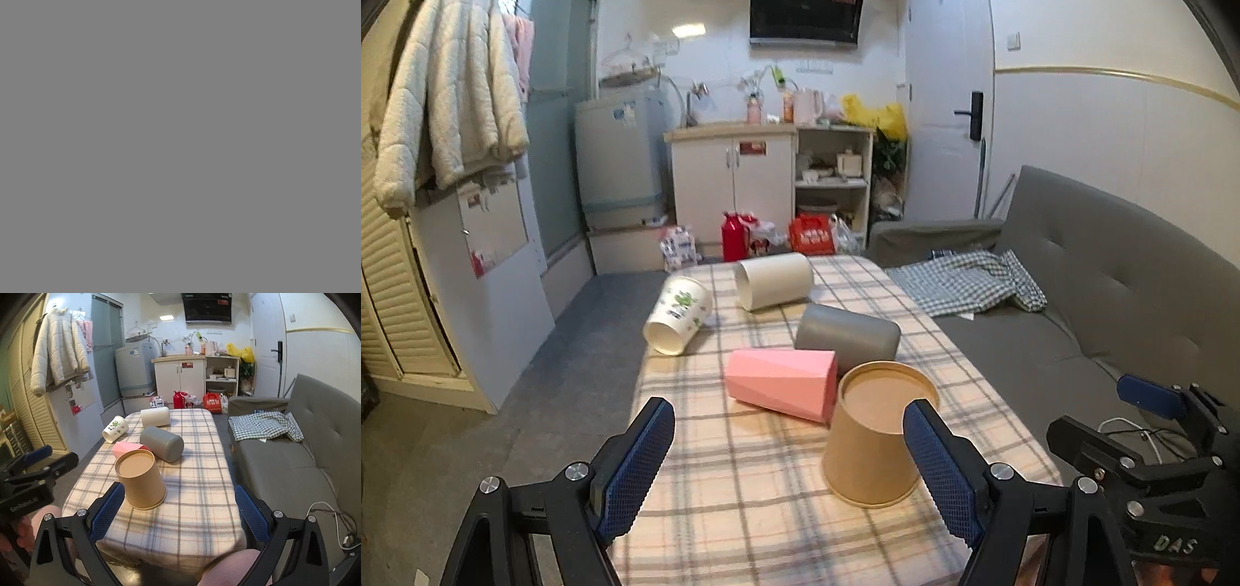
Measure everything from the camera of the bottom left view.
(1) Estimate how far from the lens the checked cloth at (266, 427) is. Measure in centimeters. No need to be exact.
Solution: 78
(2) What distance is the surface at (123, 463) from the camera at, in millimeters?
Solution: 241
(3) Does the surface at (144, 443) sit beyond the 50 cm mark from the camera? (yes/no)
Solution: No
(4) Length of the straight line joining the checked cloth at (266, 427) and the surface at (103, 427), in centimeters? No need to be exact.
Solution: 176
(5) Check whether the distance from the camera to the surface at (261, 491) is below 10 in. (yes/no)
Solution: No
